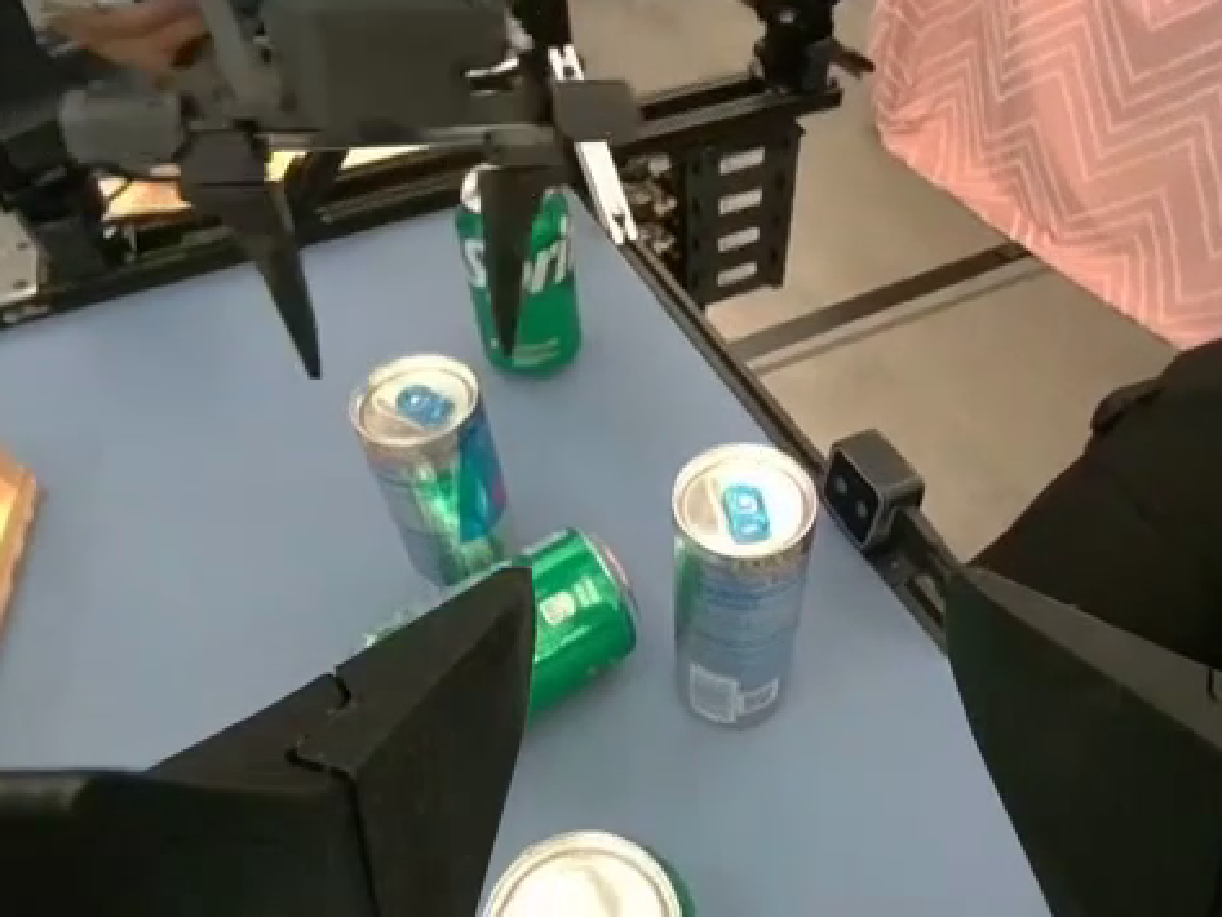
Of the silver-blue can at column 745, row 492 and the green can at column 548, row 321, the more distant from the viewpoint is the green can.
A grasp on the silver-blue can at column 745, row 492 requires a jaw opening of about 0.049 m.
A string stretched from the silver-blue can at column 745, row 492 to the Sprite can at column 585, row 876 would measure 0.140 m.
